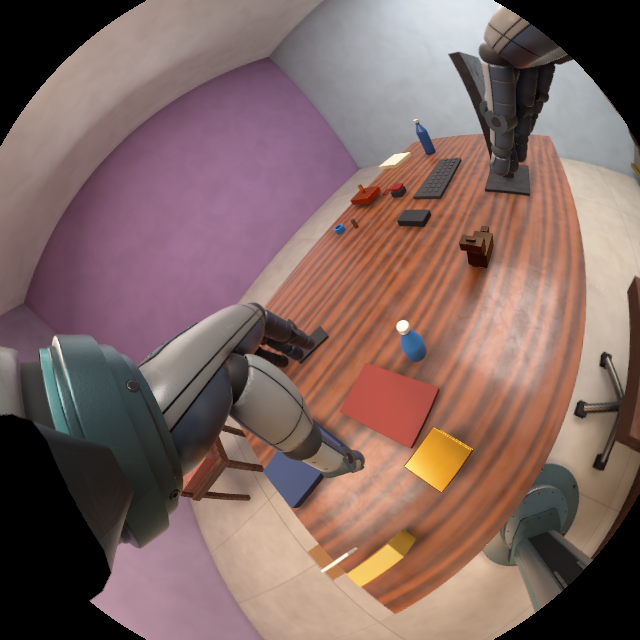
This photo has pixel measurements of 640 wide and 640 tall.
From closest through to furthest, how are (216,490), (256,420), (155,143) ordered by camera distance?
(256,420)
(216,490)
(155,143)

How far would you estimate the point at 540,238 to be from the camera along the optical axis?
1.262 feet

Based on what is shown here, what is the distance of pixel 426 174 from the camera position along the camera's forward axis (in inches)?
35.92

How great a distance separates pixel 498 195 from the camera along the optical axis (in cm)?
55.5

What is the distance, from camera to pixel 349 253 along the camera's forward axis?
0.889 meters

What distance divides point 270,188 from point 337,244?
9.370 feet

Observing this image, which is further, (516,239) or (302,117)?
(302,117)

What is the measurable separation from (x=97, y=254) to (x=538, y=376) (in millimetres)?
3942

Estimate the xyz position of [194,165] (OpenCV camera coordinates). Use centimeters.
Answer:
(-180.6, -222.3, 223.7)

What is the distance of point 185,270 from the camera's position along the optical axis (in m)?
2.709

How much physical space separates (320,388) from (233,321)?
1.794 feet

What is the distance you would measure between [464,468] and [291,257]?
3115 mm

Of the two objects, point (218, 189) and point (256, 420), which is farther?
point (218, 189)

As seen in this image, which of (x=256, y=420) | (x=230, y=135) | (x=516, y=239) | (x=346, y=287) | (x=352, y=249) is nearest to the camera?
(x=256, y=420)

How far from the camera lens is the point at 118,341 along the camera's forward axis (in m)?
2.288

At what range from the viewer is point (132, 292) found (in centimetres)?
229.1

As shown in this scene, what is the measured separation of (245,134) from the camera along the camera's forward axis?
2.447 metres

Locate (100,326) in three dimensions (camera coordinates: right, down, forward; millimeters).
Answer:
(-3207, 95, 2053)

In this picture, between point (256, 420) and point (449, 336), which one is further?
point (449, 336)

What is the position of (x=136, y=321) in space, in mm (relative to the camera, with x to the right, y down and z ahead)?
(-2688, 22, 2424)

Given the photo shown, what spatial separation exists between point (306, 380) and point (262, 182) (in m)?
3.409

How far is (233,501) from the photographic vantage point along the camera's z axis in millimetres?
1323

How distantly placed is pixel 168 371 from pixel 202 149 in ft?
12.151
